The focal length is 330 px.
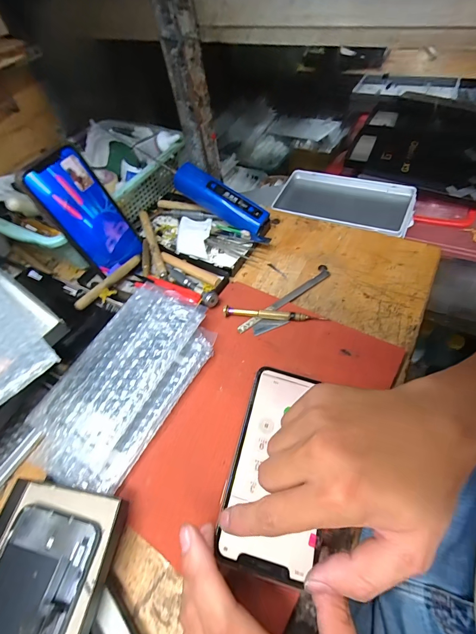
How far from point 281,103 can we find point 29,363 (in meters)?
0.768

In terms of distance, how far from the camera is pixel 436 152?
45.2 centimetres

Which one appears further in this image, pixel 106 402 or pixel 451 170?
pixel 451 170

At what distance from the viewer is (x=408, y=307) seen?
342 millimetres

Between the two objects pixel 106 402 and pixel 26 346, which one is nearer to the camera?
pixel 26 346

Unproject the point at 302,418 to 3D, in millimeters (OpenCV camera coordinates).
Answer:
(42, 66, 213)

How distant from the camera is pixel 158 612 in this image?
0.227 metres

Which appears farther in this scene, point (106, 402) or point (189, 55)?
point (189, 55)

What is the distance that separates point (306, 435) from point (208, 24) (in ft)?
1.237

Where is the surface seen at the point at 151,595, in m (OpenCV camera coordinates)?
(-0.061, 0.197, 0.233)

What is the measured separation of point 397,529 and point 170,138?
482mm

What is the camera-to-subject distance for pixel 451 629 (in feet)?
0.980

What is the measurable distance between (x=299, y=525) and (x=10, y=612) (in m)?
0.202

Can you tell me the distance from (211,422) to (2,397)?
0.522ft

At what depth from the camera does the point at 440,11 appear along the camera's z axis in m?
0.237

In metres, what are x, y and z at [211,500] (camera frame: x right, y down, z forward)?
(-0.021, 0.145, 0.259)

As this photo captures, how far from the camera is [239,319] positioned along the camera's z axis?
13.91 inches

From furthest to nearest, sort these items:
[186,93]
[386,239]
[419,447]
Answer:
[386,239]
[186,93]
[419,447]

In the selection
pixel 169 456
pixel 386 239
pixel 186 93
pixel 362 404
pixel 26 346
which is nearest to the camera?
pixel 362 404

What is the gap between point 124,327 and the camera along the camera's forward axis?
325mm

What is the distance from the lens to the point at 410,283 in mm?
358

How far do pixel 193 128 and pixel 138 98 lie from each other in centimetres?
47.7

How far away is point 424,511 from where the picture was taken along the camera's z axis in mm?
177
